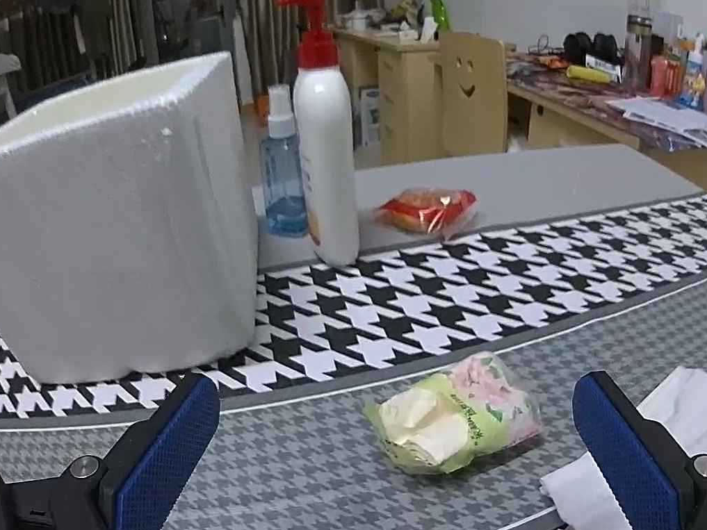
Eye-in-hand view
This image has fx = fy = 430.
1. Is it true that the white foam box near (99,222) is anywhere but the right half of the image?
yes
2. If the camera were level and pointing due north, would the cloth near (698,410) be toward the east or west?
east
